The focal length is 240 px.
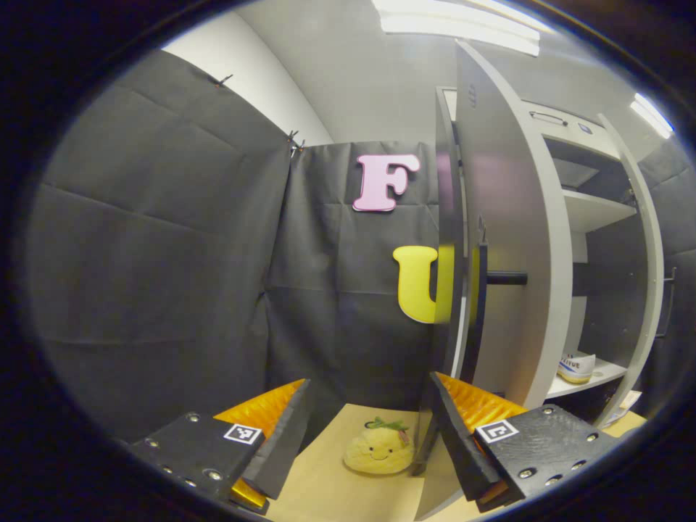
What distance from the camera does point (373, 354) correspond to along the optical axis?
0.830 meters

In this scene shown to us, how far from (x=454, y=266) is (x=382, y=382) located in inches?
28.09

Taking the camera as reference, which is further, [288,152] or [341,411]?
[288,152]

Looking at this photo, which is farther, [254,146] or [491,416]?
[254,146]

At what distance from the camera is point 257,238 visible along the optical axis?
92.2cm

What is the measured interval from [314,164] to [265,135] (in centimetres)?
32.0

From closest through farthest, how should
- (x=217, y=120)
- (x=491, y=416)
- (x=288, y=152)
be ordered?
(x=491, y=416) < (x=217, y=120) < (x=288, y=152)

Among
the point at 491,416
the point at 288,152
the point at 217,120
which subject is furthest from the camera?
the point at 288,152

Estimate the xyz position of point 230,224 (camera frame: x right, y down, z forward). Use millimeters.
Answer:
(-451, -158, 795)

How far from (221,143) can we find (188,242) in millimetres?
466

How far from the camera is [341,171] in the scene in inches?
41.89

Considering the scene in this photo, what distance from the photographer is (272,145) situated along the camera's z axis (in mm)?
1011

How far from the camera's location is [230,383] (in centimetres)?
66.8

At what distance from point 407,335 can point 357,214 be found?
23.65 inches

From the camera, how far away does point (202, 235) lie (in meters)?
0.681

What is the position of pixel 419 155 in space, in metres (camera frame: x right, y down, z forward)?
(0.342, -0.599, 1.006)

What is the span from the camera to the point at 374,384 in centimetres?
80.8

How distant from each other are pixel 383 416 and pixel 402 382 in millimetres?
180

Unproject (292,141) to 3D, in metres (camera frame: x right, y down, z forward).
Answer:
(-0.340, -0.793, 1.168)

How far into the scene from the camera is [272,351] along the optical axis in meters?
0.877

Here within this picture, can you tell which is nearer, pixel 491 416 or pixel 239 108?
pixel 491 416

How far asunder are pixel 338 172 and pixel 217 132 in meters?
0.622

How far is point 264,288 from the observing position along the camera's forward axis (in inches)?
37.15
